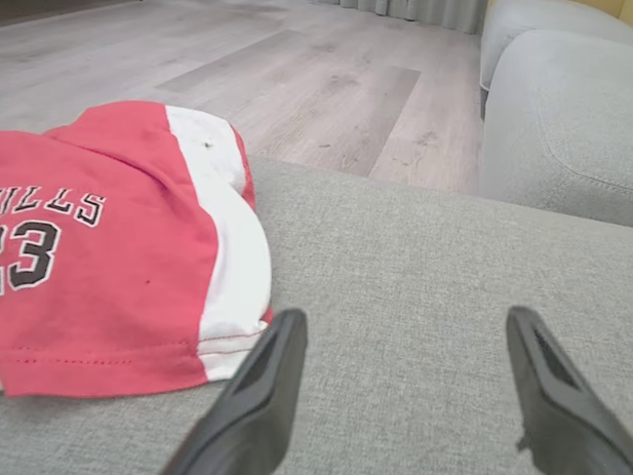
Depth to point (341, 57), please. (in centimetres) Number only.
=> 223.5
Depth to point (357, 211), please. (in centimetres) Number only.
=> 31.6
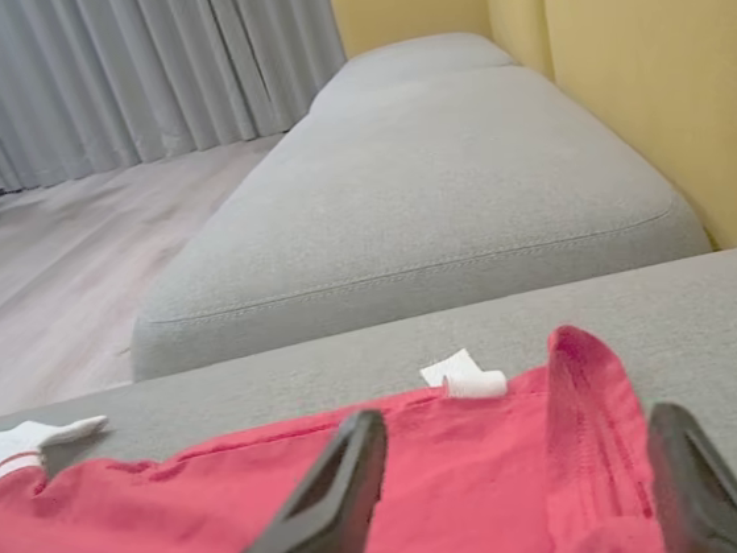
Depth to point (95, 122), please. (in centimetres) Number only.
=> 378.4
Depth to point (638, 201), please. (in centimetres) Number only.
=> 58.0
